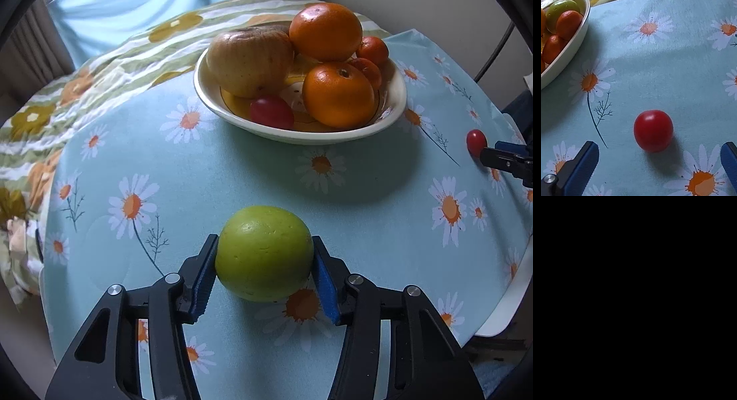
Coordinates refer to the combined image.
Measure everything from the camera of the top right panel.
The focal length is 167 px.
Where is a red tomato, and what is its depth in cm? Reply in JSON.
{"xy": [653, 130], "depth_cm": 11.8}
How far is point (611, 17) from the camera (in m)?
0.218
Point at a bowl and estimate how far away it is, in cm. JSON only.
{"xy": [577, 41], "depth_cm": 17.2}
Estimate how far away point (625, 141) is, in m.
0.144
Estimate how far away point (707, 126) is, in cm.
13.7
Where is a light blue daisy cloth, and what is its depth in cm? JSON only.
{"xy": [712, 49], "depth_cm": 16.7}
